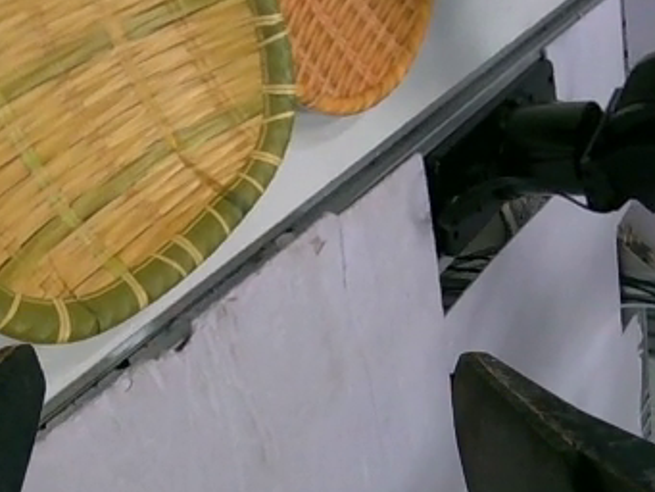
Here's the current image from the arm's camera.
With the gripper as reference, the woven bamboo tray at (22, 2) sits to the left.
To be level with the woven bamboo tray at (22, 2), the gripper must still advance 12 cm.
